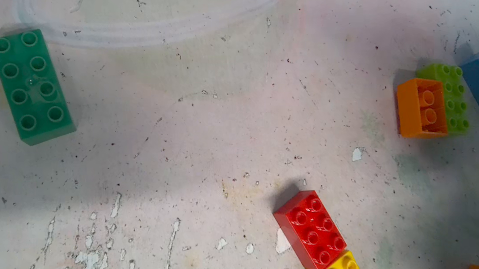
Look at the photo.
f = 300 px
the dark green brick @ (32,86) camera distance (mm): 190
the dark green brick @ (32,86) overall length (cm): 7
